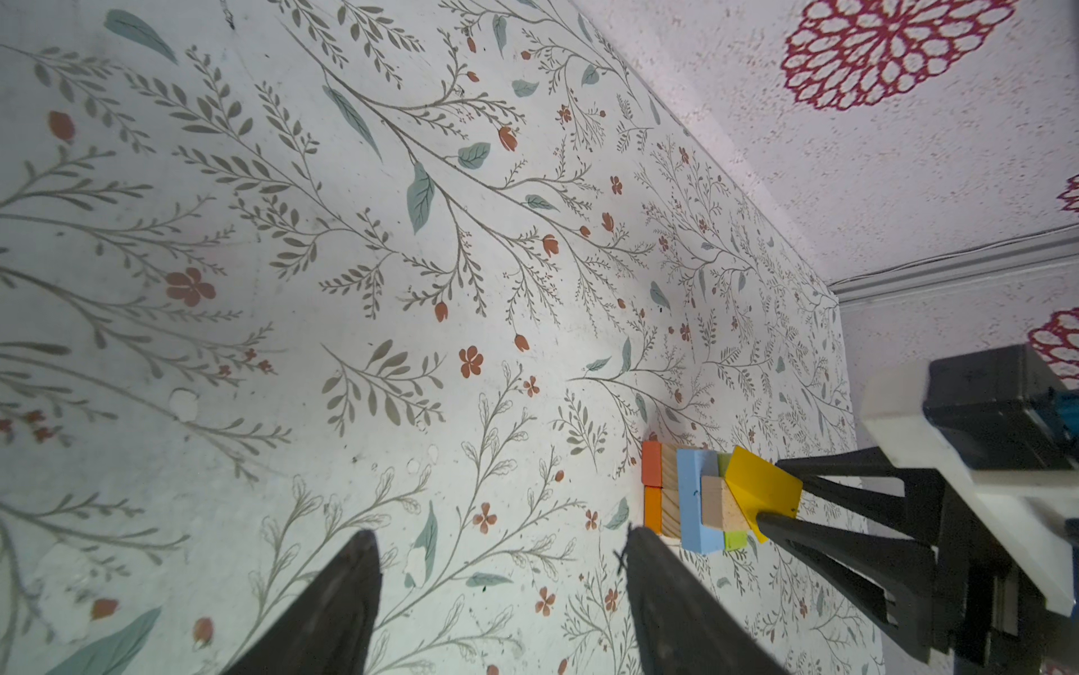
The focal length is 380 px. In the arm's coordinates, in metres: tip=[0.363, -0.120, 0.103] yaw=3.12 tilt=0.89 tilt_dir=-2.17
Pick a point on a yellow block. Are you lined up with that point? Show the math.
Yellow block: pixel (766, 490)
Spot straight below the gripper: (380, 498)
Error right in the image ≈ 0.216 m
Error up in the image ≈ -0.006 m (as if seen from straight overhead; perspective puts the point's pixel above the landing spot)
Image right, in the arm's axes = (cos(yaw), sin(yaw)) = (cos(3.12), sin(3.12)) = (-1.000, 0.022)
Image up, in the arm's axes = (-sin(yaw), cos(yaw)) = (-0.022, -1.000)
Move = error right × image right + error up × image up = 0.216 × (-1.000, 0.022) + (-0.006) × (-0.022, -1.000) = (-0.216, 0.011) m
Goal = tip + move = (0.363, -0.120) + (-0.216, 0.011) = (0.147, -0.109) m
Length of the move = √((-0.216)² + 0.011²) = 0.216 m
Lined up (within 0.02 m)? 0.216 ≥ 0.02, so no
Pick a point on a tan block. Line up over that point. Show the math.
Tan block: pixel (721, 514)
Spot straight below the gripper: (380, 498)
Error right in the image ≈ 0.196 m
Error up in the image ≈ -0.020 m
Image right, in the arm's axes = (cos(yaw), sin(yaw)) = (cos(3.12), sin(3.12)) = (-1.000, 0.022)
Image up, in the arm's axes = (-sin(yaw), cos(yaw)) = (-0.022, -1.000)
Move = error right × image right + error up × image up = 0.196 × (-1.000, 0.022) + (-0.020) × (-0.022, -1.000) = (-0.196, 0.024) m
Goal = tip + move = (0.363, -0.120) + (-0.196, 0.024) = (0.167, -0.096) m
Length of the move = √((-0.196)² + 0.024²) = 0.197 m
Lined up already (within 0.02 m)? 0.197 ≥ 0.02, so no
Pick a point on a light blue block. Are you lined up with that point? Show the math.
Light blue block: pixel (698, 462)
Spot straight below the gripper: (380, 498)
Error right in the image ≈ 0.200 m
Error up in the image ≈ 0.008 m
Image right, in the arm's axes = (cos(yaw), sin(yaw)) = (cos(3.12), sin(3.12)) = (-1.000, 0.022)
Image up, in the arm's axes = (-sin(yaw), cos(yaw)) = (-0.022, -1.000)
Move = error right × image right + error up × image up = 0.200 × (-1.000, 0.022) + 0.008 × (-0.022, -1.000) = (-0.200, -0.004) m
Goal = tip + move = (0.363, -0.120) + (-0.200, -0.004) = (0.163, -0.124) m
Length of the move = √((-0.200)² + (-0.004)²) = 0.200 m
Lined up (within 0.02 m)? 0.200 ≥ 0.02, so no
